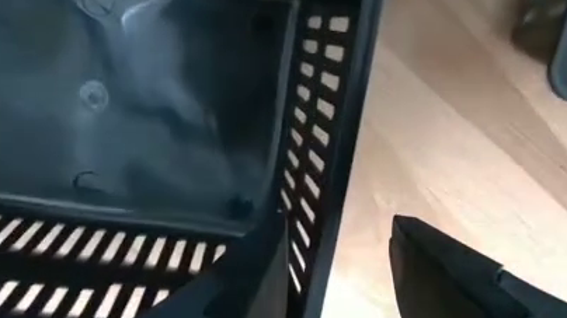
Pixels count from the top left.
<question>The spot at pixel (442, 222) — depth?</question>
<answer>Looks like 0.171 meters.</answer>
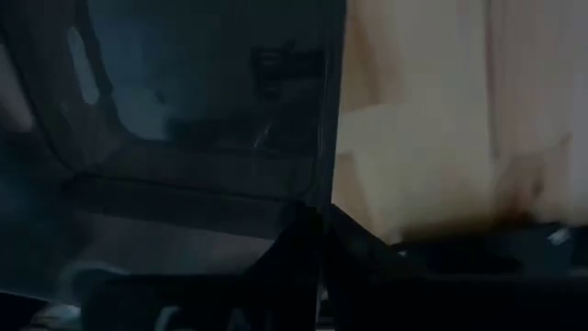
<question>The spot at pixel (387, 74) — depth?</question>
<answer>Looks like 0.189 meters.</answer>
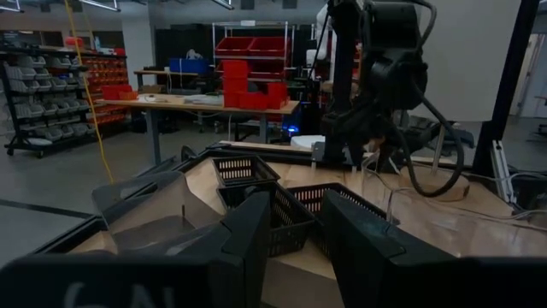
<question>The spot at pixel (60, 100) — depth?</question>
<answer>Looks like 3.791 meters.</answer>
